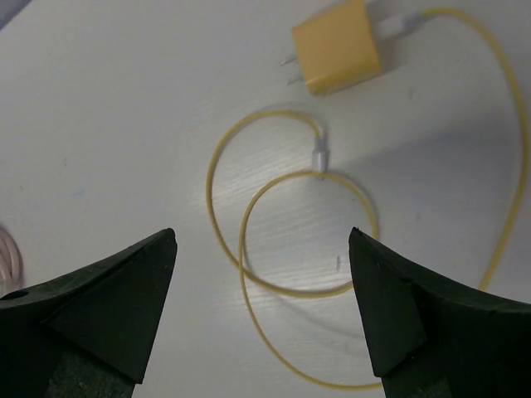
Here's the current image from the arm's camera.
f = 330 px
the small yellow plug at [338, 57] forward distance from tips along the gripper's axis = 93 millimetres
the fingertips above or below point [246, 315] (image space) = Above
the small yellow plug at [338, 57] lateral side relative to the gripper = Right
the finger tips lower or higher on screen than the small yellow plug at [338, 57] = Lower
